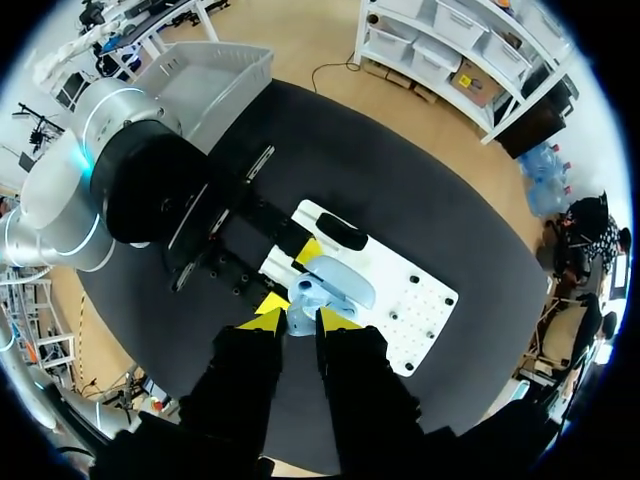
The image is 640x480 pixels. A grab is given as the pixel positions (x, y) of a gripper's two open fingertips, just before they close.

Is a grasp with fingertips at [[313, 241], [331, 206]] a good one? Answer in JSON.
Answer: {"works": true}

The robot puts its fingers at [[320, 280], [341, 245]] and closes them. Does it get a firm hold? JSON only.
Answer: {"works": false, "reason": "finger_hits_object"}

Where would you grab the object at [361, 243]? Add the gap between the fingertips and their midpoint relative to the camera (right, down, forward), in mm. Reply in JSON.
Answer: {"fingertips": [[330, 249], [348, 218]], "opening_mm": 49, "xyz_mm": [43, 0, 282]}

